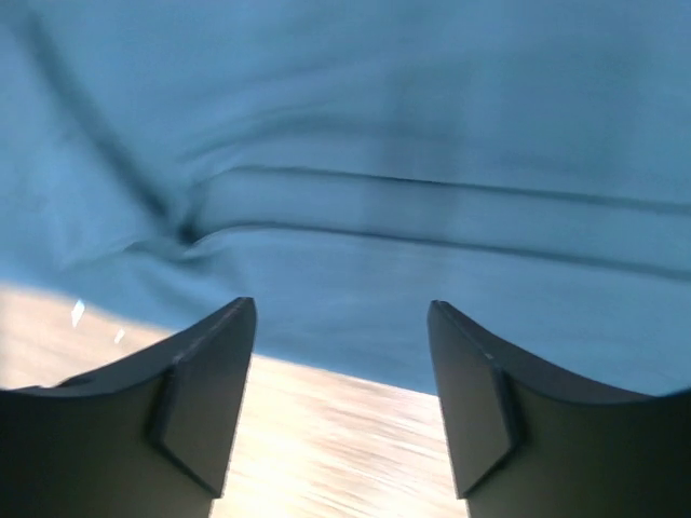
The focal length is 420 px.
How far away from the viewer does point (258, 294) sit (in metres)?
0.300

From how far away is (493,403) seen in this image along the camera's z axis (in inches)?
3.32

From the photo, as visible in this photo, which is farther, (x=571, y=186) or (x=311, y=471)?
(x=311, y=471)

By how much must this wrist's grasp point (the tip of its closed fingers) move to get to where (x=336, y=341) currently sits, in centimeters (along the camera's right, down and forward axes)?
(-0.5, 3.9, 13.9)

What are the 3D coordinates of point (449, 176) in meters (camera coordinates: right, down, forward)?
(0.059, -0.047, 0.244)

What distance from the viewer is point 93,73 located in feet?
1.004

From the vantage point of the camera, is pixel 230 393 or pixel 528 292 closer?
pixel 230 393

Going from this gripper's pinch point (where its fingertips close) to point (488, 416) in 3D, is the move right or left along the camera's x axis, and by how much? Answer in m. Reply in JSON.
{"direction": "right", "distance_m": 0.032}

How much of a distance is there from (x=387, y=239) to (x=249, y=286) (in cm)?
10.6

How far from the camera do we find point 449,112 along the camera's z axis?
0.237 metres

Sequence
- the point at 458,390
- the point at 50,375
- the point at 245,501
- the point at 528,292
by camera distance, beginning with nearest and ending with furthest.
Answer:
1. the point at 458,390
2. the point at 528,292
3. the point at 245,501
4. the point at 50,375

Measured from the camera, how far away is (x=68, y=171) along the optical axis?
32.6 centimetres

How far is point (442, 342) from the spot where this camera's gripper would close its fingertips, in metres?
0.038

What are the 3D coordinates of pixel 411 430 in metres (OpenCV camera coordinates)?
(0.044, 0.116, 0.285)

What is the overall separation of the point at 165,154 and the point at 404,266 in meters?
0.185

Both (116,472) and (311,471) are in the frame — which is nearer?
(116,472)

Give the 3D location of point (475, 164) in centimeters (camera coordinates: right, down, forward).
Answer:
(7.3, -5.3, 23.9)

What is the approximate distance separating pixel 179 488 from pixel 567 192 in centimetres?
22.5

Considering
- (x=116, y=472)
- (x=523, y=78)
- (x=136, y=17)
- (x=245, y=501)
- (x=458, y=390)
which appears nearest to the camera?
(x=116, y=472)

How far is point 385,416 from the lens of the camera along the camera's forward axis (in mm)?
289

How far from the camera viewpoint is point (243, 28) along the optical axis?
26.5 cm

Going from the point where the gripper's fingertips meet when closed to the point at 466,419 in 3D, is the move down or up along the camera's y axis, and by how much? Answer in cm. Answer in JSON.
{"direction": "down", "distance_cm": 2.1}

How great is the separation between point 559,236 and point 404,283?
9.3 centimetres

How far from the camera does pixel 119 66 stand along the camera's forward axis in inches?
11.75

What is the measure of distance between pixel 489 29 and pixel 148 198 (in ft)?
0.822

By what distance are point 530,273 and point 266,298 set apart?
0.173 metres

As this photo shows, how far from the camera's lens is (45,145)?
12.93 inches
